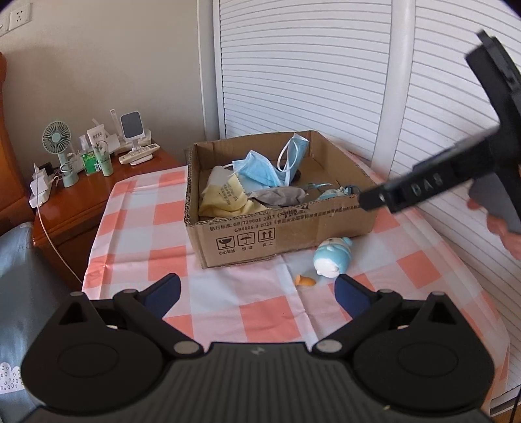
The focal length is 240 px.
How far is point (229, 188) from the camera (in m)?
0.371
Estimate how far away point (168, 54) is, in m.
0.757
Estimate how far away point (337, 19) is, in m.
0.415
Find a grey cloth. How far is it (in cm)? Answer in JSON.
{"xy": [279, 196], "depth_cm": 33.1}
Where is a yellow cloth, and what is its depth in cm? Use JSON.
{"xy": [227, 200], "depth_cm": 35.9}
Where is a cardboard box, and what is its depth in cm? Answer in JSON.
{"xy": [221, 241], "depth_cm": 27.5}
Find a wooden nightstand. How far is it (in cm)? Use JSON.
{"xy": [73, 212], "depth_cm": 49.3}
